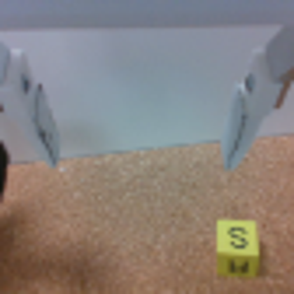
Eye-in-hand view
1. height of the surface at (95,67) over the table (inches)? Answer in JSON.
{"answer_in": 3.4}
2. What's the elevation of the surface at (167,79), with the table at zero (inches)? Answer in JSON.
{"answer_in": 2.5}
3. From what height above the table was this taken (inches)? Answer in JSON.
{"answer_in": 12.3}
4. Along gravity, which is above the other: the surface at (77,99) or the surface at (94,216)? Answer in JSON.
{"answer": "surface at (77,99)"}
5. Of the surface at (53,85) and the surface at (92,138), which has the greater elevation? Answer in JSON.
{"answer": "surface at (53,85)"}
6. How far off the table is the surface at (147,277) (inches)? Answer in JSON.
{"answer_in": 0.0}
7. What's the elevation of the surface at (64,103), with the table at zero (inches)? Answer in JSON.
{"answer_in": 2.1}
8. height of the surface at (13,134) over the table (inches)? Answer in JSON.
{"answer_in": 1.3}
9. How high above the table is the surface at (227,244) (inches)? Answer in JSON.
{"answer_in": 1.3}
